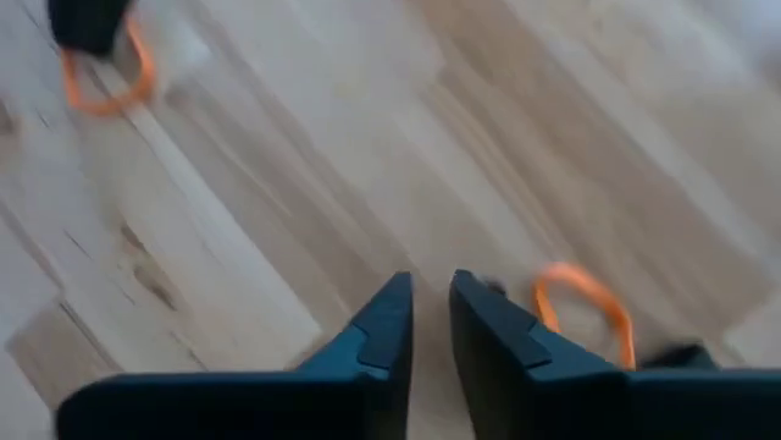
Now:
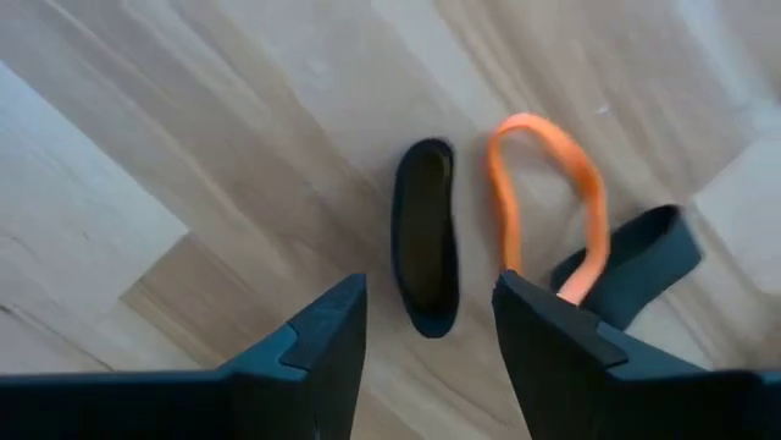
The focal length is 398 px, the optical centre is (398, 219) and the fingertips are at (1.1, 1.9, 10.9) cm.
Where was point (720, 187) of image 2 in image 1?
[753, 327]
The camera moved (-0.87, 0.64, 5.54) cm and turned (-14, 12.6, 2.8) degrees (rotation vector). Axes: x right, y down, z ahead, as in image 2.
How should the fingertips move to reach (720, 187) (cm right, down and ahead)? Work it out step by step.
Same point in image 1: (753, 327)
Lens distortion: small
Corrected for the turn = (753, 327) rotated by (14, -12.6, -2.8) degrees = (615, 206)
Parallax in x = 615 - 720 = -105 px
Pixels from centre = 615 - 398 = 217 px
Depth = (focal length * move right - pixels from centre * move ahead) / parallax = (398 * (-0.87) - 217 * 5.54) / (-105) = (-346.26 - 1202.18) / (-105) = -1548.44 / (-105) = 14.7 cm
Right of the camera ≈ 12.1 cm
Down from the camera ≈ -1.2 cm
Offset = (right, down, depth) - fingertips = (12.1, -1.2, 14.7) - (1.1, 1.9, 10.9) = (11.0, -3.1, 3.8) cm
Would the fingertips close on that exact spot? no
